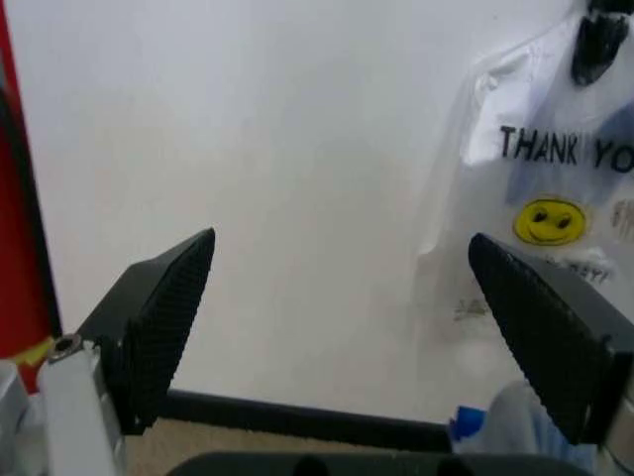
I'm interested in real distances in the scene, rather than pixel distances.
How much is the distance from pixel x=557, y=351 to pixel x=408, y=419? 56.3 cm.
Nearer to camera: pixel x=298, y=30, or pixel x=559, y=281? Pixel x=559, y=281.
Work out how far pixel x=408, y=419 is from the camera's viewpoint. 59.0 cm.
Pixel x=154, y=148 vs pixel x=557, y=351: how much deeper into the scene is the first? 38.7 cm.
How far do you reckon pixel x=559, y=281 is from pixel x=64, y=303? 69.0 cm.
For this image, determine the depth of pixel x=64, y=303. 55.3 cm.
